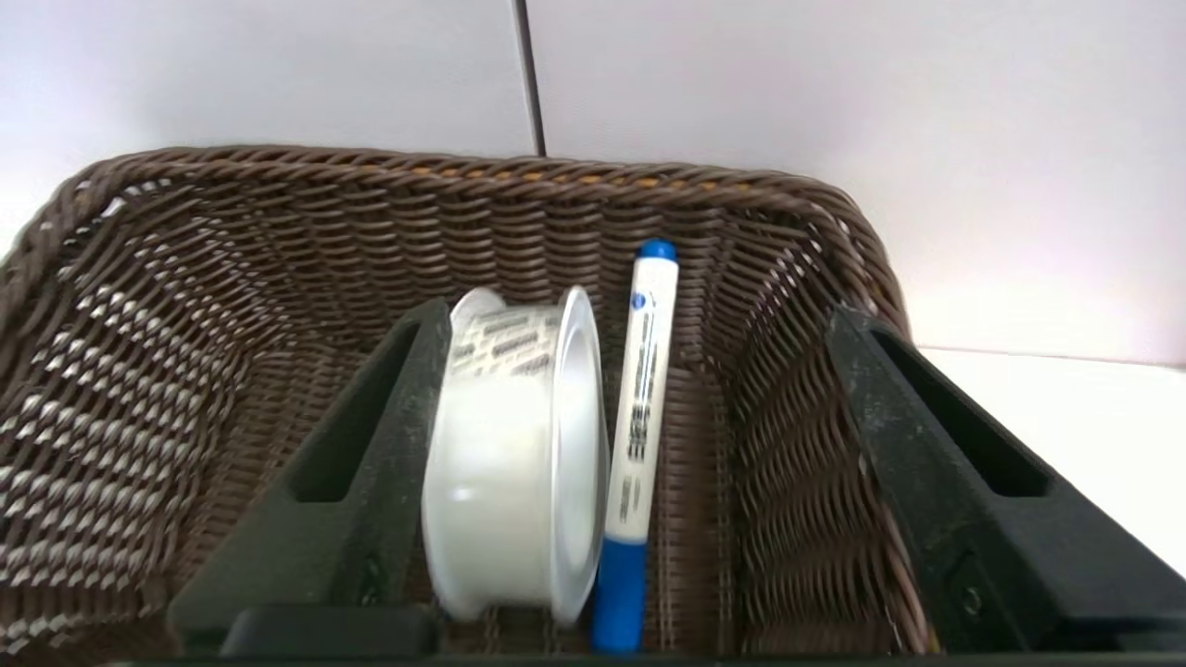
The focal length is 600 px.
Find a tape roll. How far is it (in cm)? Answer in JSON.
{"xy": [510, 463], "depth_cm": 15.7}
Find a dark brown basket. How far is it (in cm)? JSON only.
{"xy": [233, 242], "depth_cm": 25.5}
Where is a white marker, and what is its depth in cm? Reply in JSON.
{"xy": [644, 399], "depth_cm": 21.6}
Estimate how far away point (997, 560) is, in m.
0.077
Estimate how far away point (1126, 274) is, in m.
0.242
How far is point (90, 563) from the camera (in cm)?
21.3
